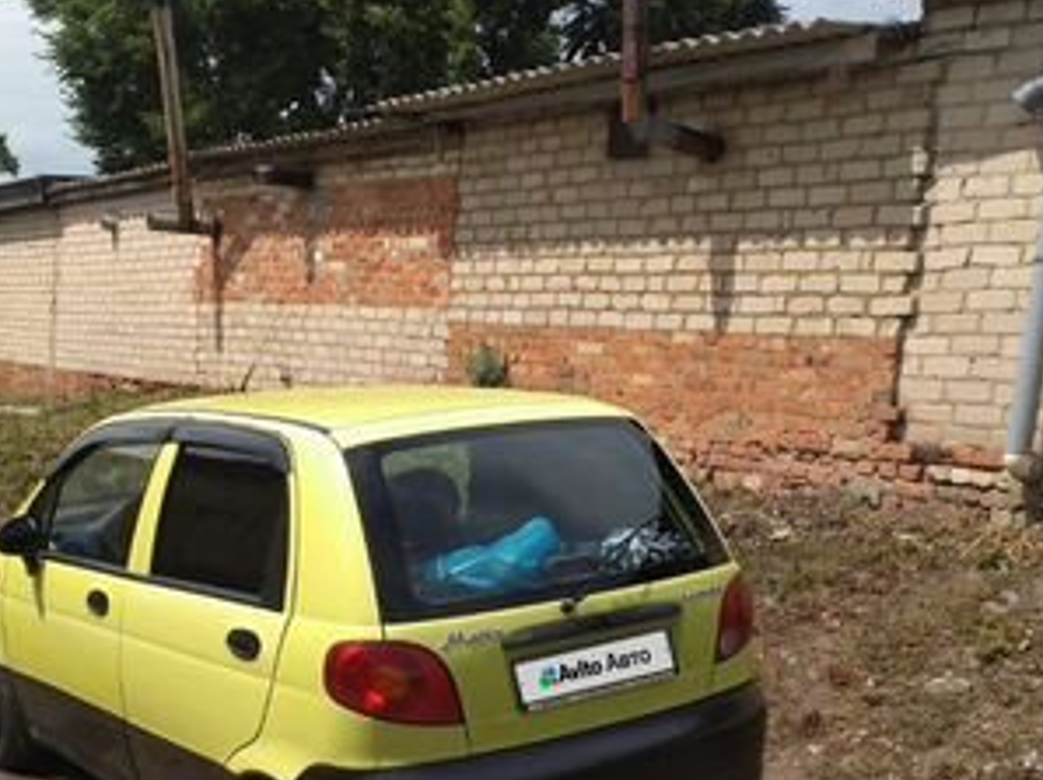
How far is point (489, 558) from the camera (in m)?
3.703
